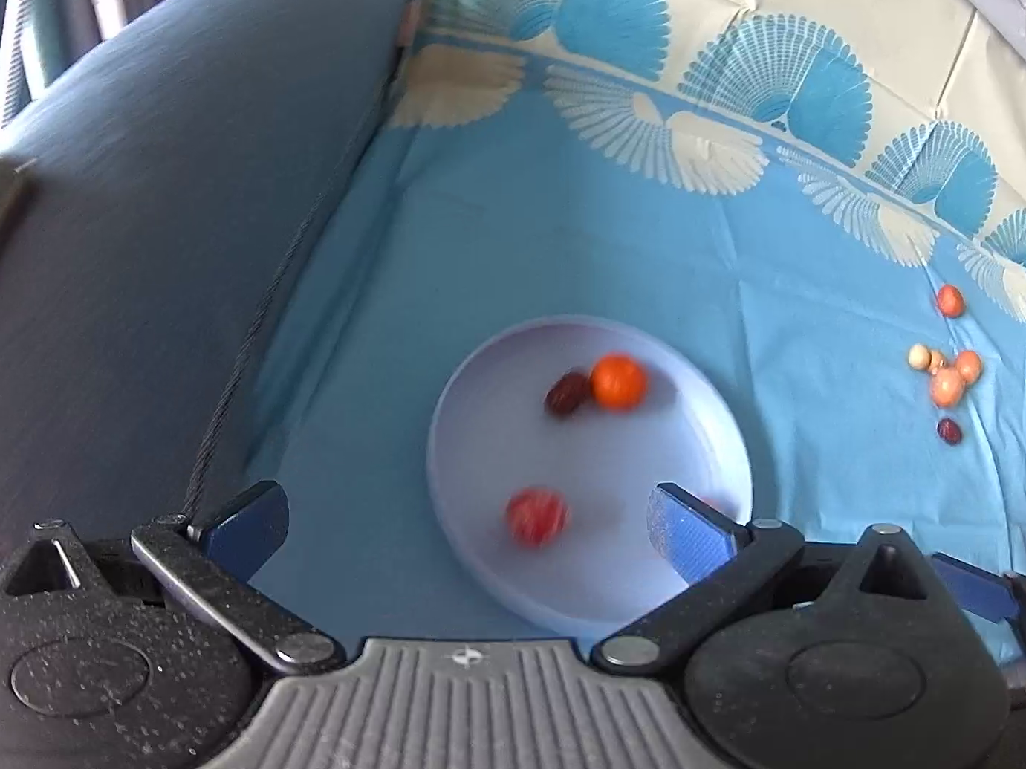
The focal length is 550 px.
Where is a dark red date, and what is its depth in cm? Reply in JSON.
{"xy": [566, 394], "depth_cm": 32.7}
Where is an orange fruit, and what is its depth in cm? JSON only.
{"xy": [618, 382], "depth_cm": 32.8}
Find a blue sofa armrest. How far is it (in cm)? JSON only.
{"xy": [154, 229], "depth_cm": 21.2}
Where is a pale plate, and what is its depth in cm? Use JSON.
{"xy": [703, 423], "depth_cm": 33.1}
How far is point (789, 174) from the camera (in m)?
0.544
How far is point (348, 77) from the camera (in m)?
0.386
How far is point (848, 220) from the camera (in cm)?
52.0
